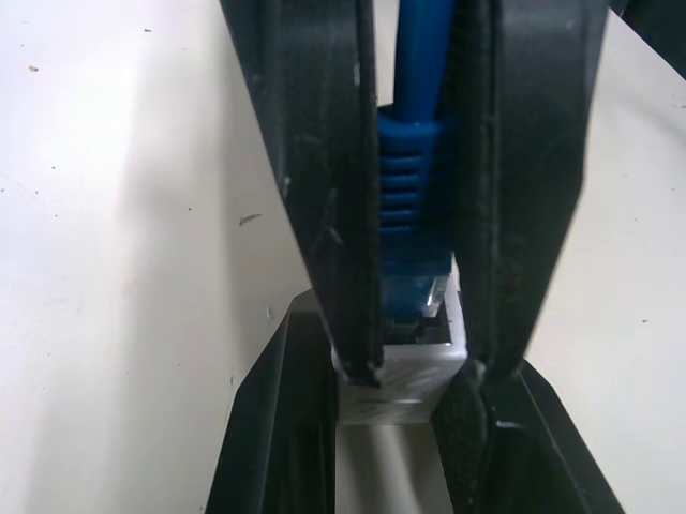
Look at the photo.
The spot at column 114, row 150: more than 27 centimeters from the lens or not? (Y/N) N
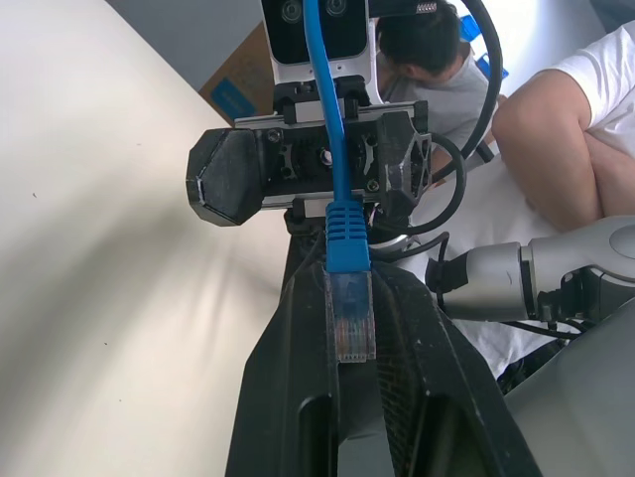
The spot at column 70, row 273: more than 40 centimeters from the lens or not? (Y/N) N
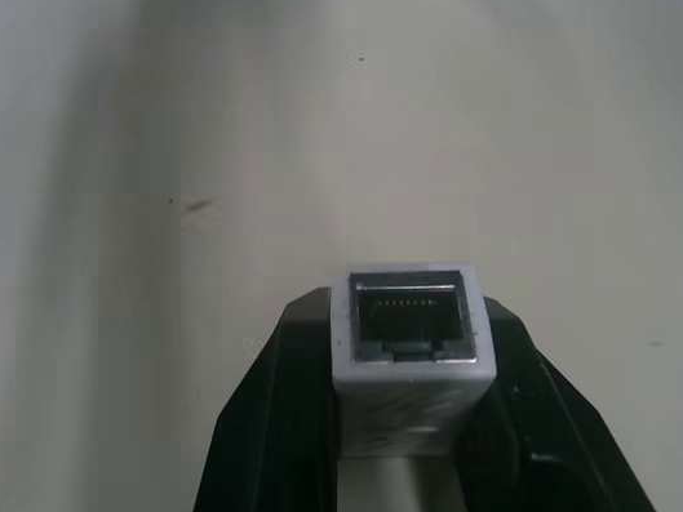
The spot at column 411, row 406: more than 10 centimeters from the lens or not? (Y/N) N
